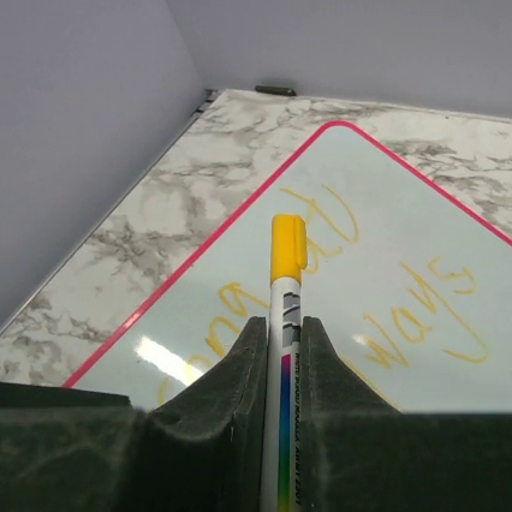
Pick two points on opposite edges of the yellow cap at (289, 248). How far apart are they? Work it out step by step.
Real span ≈ 1.2 cm
Edges: (272, 248), (305, 248)
Apparent span = 305 - 272 = 33 px
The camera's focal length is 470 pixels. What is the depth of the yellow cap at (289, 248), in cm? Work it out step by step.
Distance from the camera = focal length × real span / apparent span = 470 × 1.2 / 33 = 17.1 cm
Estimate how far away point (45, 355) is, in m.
0.565
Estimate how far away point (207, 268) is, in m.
0.364
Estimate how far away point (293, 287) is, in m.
0.158
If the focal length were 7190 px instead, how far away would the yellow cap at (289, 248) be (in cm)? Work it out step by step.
Distance from the camera = focal length × real span / apparent span = 7190 × 1.2 / 33 = 261.5 cm
